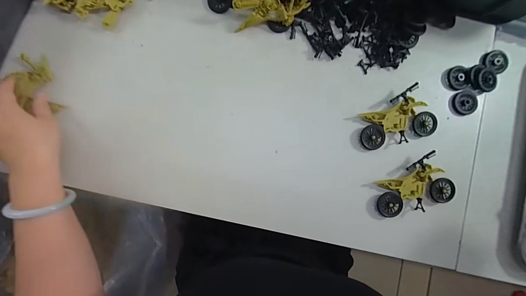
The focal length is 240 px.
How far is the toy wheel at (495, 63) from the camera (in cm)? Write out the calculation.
Endpoints: (483, 54), (506, 69)
Actual size ≈ 4.3 cm
Size in the image = sqrt((506 - 483)^2 + (69 - 54)^2) = 27 px
Depth = focal length * actual size / size in the image = 240 * 4.3 / 27 = 38.2 cm
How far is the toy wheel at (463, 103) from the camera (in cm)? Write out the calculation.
Endpoints: (449, 103), (478, 103)
Actual size ≈ 4.4 cm
Size in the image = 478 - 449 = 29 px
Depth = focal length * actual size / size in the image = 240 * 4.4 / 29 = 36.4 cm
